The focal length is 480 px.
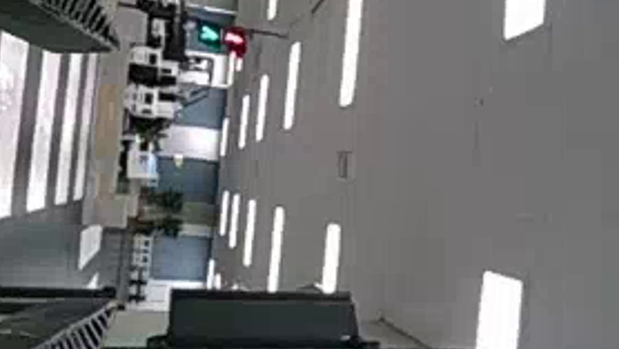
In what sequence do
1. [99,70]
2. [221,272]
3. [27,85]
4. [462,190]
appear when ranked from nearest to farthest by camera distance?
1. [462,190]
2. [27,85]
3. [99,70]
4. [221,272]

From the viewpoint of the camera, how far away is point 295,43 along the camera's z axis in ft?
20.599

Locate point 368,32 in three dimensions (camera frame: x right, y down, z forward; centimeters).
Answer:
(48.5, -118.8, 403.7)

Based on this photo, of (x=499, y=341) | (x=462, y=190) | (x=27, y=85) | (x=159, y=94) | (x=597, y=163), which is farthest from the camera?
(x=159, y=94)

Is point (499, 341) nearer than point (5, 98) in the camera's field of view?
Yes

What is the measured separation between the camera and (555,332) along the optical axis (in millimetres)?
1894

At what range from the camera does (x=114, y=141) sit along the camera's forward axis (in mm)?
6008

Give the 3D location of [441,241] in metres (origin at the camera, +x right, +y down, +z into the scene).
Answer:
(0.735, 0.374, 2.723)

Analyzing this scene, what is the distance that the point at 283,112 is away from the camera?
6.393 meters

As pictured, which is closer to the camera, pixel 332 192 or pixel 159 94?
pixel 332 192

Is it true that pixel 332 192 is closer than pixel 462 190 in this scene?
No

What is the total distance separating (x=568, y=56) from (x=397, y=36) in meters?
1.676

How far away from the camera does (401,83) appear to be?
11.126 feet

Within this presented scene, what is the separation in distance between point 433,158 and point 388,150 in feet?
2.060

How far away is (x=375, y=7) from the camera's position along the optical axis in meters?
3.959

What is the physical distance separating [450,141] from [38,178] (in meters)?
3.046

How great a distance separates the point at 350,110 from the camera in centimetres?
426.6

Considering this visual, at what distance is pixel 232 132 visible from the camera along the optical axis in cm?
916.1

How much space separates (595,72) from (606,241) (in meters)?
0.633

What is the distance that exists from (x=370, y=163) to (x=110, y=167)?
12.233 feet

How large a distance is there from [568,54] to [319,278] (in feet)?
10.172

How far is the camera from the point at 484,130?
2.466 meters

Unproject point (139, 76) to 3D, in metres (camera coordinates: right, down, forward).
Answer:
(-2.393, -1.375, 6.647)
